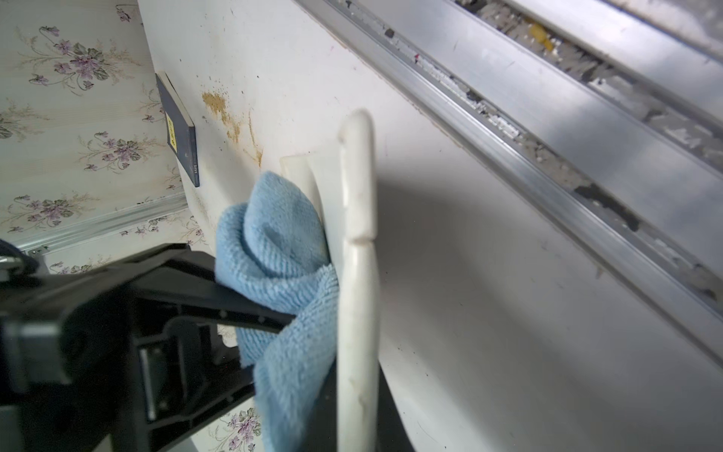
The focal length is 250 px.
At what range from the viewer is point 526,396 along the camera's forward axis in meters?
0.155

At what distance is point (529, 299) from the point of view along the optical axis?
0.133 metres

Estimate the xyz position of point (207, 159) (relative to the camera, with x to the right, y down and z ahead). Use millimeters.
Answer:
(-282, -111, 476)

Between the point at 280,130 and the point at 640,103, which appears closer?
the point at 640,103

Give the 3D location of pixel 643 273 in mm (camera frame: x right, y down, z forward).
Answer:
(112, 19, 99)

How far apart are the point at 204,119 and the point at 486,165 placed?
440 mm

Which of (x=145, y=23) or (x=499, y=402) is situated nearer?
(x=499, y=402)

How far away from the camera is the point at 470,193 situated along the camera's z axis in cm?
13.6

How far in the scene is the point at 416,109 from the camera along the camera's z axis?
142 millimetres

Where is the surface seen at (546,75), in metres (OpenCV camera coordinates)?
(0.074, -0.054, 0.099)

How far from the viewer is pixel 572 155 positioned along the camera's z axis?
0.333 feet

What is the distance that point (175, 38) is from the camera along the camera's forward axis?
1.240 feet

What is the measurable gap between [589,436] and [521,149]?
0.149 metres

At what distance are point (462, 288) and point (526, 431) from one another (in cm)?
9.8

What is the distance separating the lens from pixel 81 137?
600 mm

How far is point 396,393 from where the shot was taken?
0.267 metres

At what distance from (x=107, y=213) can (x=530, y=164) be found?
105.3 centimetres

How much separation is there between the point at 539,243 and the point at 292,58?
0.209 m

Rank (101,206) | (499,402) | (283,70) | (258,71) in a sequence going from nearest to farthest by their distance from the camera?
(499,402) → (283,70) → (258,71) → (101,206)

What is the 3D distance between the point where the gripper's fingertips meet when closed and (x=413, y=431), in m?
0.242

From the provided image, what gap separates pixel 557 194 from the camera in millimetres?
110

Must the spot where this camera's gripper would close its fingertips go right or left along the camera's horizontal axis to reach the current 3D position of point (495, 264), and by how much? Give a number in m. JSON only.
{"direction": "right", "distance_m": 0.076}

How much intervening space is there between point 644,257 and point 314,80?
206 mm

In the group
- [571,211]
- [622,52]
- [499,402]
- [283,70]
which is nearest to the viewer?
[622,52]

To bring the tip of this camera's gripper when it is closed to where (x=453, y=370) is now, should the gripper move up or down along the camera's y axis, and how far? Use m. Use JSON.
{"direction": "down", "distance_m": 0.055}

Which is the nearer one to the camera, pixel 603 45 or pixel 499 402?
pixel 603 45

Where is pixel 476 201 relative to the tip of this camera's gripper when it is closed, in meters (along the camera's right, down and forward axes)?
(0.064, -0.061, 0.040)
